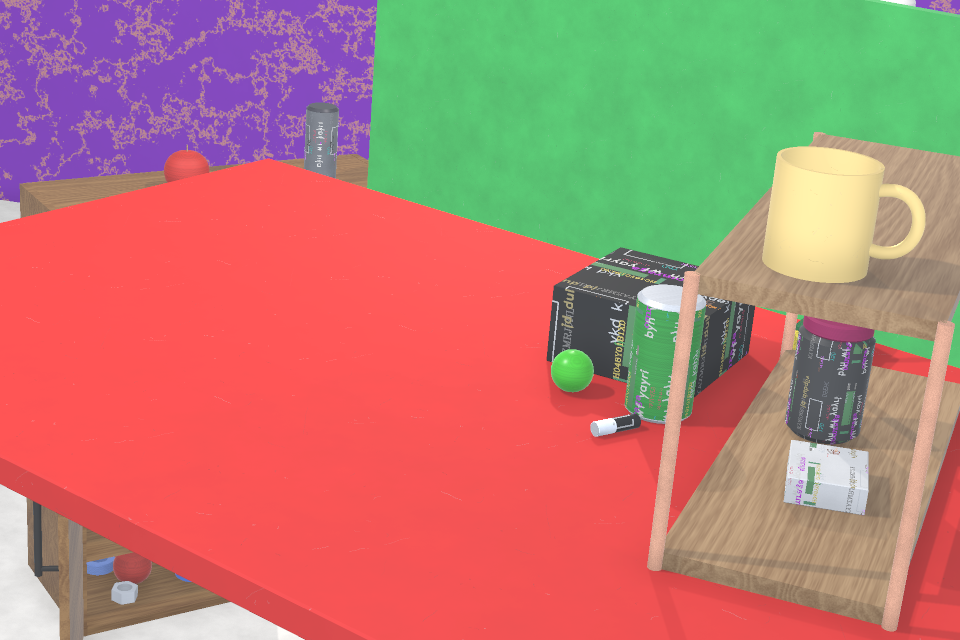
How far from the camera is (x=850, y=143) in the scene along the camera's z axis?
1675mm

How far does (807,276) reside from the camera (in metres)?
1.263

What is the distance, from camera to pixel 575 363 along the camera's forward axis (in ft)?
5.404

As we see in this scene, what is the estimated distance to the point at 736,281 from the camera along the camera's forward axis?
1.250 m

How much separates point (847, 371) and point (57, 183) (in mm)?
1544

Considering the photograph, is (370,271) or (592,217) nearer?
(370,271)

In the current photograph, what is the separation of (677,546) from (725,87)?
0.965 metres

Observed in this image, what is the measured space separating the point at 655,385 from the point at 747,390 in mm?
154

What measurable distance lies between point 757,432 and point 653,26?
0.808m

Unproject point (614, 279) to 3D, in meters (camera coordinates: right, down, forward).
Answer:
(0.140, -0.042, 1.743)

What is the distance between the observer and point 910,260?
4.366 feet

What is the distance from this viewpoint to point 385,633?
1225mm

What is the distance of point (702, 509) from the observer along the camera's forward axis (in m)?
1.418

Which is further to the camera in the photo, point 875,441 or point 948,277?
point 875,441

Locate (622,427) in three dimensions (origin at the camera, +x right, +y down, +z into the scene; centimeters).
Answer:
(13.5, 10.2, 158.3)

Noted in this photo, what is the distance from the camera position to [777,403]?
164.5 centimetres

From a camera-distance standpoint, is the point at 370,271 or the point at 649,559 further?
the point at 370,271
